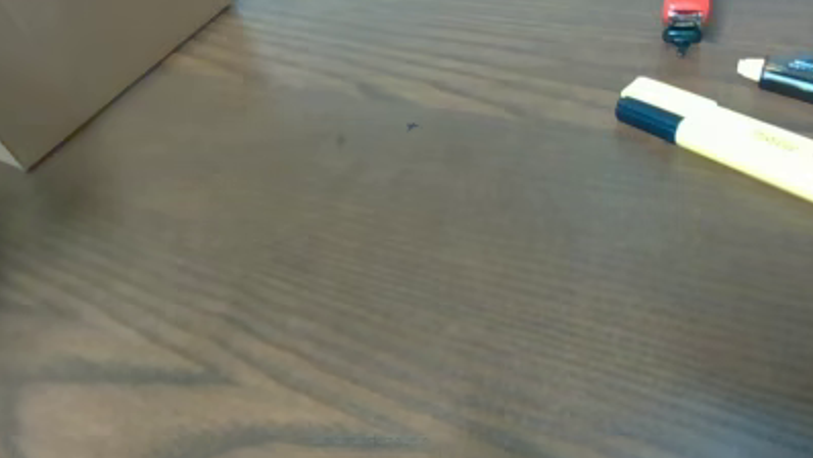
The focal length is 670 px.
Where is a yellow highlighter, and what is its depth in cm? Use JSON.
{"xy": [809, 168], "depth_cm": 26.7}
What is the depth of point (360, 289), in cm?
28.5
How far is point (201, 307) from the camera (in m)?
0.293
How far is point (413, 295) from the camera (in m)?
0.278
